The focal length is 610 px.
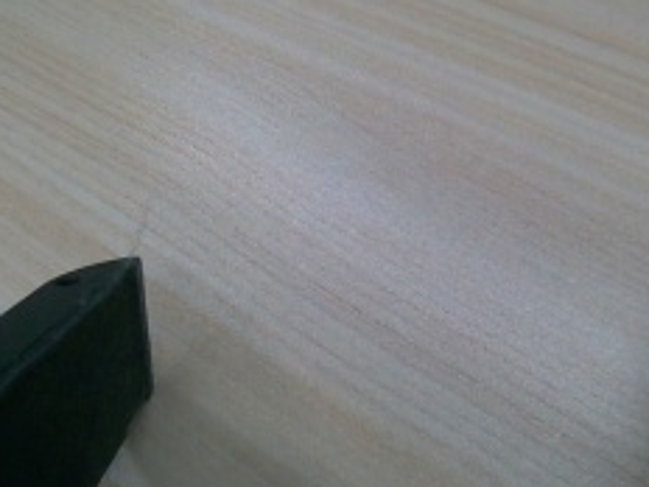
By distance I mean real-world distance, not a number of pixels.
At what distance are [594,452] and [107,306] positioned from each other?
0.07 m

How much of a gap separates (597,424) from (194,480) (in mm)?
62

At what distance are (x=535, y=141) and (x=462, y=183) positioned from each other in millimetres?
18

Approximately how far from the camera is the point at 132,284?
7.9 centimetres

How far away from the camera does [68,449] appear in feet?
0.22

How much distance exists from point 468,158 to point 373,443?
55 millimetres

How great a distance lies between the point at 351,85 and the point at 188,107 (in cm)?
3.3

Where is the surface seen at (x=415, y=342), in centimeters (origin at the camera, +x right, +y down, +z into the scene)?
(1.5, 1.6, 9.9)

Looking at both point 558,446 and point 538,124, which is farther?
point 538,124

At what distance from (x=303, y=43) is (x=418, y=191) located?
44 mm

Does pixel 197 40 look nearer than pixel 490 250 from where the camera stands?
No

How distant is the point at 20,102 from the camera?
0.423 ft

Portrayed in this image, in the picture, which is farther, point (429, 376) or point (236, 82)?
point (236, 82)

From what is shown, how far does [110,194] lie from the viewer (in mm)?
117

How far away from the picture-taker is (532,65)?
12.3cm

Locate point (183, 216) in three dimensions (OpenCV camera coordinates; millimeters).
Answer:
(-25, -5, 114)

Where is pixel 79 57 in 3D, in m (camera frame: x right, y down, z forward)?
(-0.052, -0.040, 0.133)

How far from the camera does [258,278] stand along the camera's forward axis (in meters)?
0.11

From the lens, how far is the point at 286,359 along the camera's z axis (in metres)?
0.10

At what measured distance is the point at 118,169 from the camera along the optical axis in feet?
0.39

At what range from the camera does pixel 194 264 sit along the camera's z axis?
109 mm
